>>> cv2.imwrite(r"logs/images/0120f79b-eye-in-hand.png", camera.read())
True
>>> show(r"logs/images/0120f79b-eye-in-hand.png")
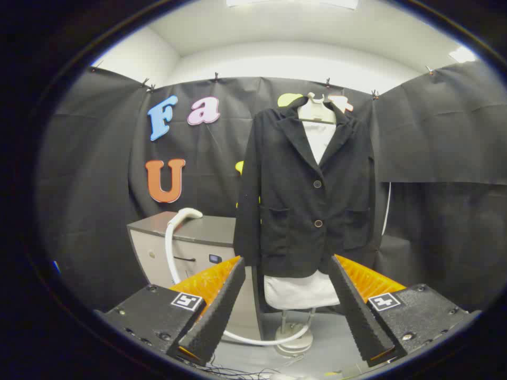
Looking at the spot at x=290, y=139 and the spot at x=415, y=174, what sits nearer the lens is the spot at x=290, y=139.
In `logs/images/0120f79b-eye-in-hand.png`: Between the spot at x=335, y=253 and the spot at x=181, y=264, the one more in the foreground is the spot at x=335, y=253.
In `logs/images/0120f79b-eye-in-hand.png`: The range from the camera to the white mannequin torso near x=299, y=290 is 0.441 metres.
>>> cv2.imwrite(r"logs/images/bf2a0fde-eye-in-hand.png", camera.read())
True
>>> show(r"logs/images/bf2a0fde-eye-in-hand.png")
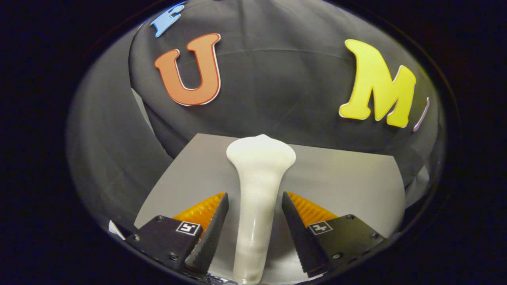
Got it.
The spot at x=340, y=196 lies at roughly 0.131 metres from the camera.
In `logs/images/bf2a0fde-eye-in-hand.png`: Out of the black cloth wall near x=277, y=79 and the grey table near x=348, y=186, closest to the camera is the grey table.
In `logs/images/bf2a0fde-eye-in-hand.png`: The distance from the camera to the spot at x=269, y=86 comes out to 0.320 metres.
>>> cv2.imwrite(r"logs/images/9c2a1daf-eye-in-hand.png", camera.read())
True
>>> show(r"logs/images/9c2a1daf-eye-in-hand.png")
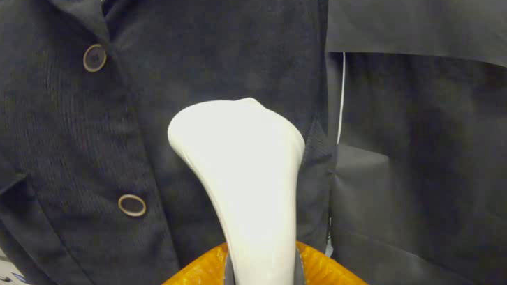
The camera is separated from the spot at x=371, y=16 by 0.475 metres.
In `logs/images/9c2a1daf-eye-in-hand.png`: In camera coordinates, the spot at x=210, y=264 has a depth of 0.104 metres.
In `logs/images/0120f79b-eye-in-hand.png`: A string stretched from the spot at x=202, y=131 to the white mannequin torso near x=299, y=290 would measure 1.024 metres.
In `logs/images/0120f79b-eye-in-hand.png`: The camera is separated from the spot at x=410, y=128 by 0.560 metres.
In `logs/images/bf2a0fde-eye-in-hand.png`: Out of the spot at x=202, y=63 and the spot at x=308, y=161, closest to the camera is the spot at x=308, y=161.
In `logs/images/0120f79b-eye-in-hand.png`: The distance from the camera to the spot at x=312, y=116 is 0.506 metres.
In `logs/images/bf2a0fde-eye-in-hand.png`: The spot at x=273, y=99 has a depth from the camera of 0.350 metres.
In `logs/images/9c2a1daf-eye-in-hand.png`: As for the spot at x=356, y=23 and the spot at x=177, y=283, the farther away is the spot at x=356, y=23.
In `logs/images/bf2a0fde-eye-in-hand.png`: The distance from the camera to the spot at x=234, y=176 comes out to 0.174 metres.
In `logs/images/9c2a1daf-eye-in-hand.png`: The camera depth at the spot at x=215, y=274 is 0.094 metres.
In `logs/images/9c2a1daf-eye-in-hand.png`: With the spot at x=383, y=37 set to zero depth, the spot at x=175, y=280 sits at -0.382 metres.
